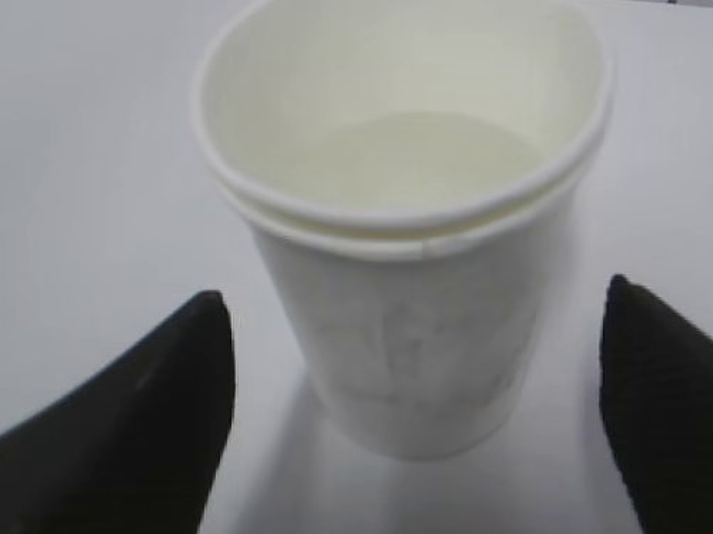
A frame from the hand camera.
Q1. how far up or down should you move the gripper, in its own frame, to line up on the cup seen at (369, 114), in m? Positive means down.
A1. -0.023

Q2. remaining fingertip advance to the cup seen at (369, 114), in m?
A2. 0.052

